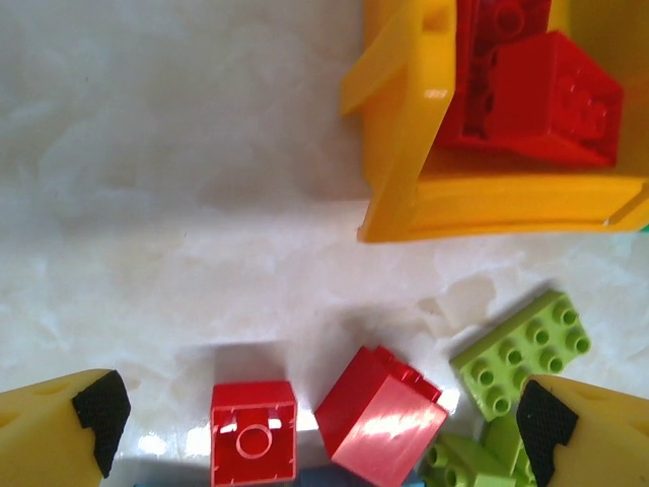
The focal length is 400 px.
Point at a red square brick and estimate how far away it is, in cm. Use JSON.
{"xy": [253, 446], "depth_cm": 14.9}
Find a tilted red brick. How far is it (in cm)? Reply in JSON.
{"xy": [381, 416], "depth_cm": 14.7}
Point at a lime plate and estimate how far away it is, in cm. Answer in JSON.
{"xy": [523, 350], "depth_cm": 18.2}
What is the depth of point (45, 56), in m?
0.143
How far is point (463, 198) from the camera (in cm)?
13.6
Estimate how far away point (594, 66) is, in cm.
13.8
